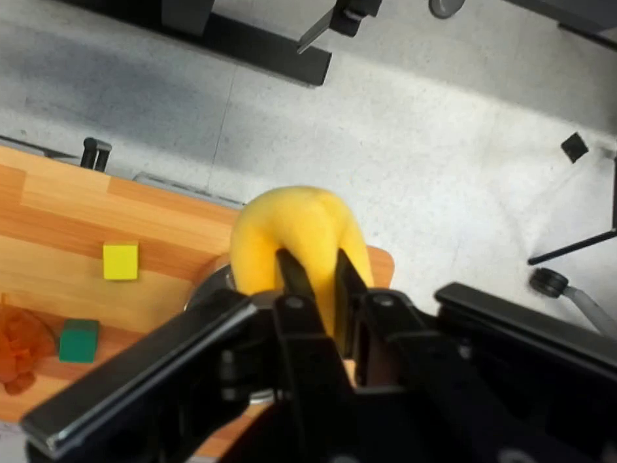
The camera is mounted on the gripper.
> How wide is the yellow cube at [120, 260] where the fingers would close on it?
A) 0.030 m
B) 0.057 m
A
